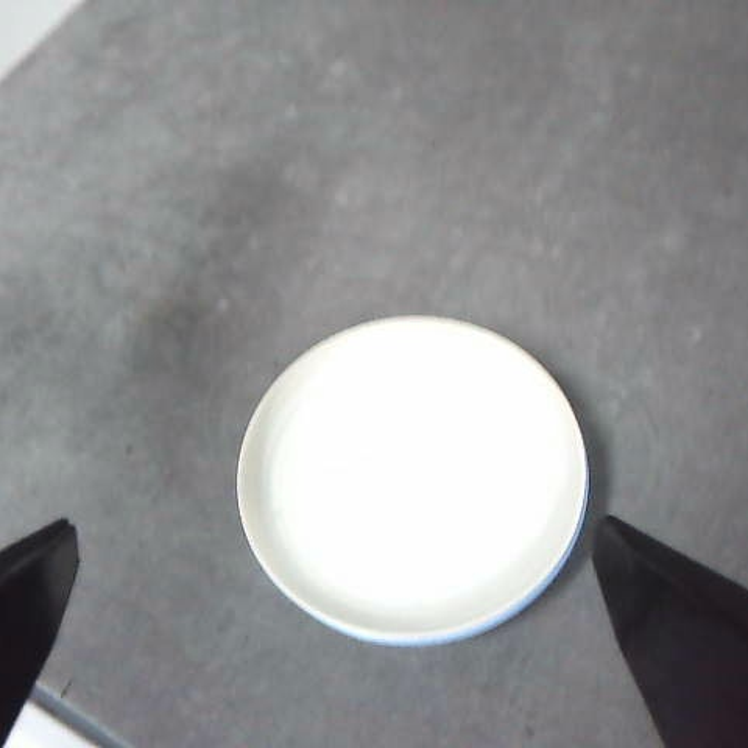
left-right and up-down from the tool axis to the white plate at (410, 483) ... 2 inches right, 6 inches down
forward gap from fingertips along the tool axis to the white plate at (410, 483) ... 11 inches
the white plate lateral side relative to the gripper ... right
